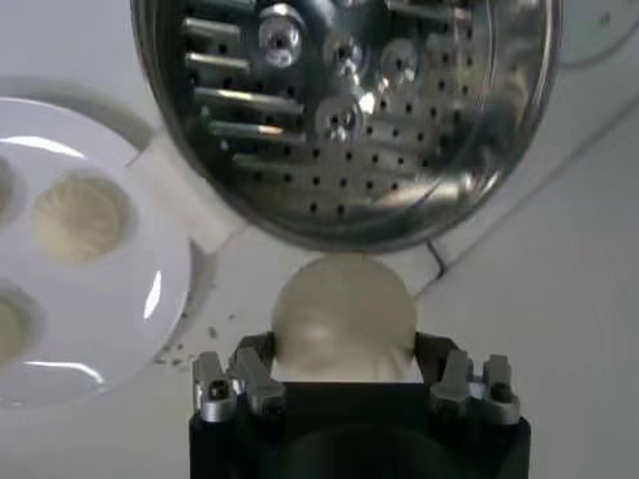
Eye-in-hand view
quick q: the baozi at column 344, row 316 farther from cam than the point at column 54, row 42? It may not be in the frame, in which case answer "n/a". Nope.
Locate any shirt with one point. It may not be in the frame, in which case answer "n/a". n/a
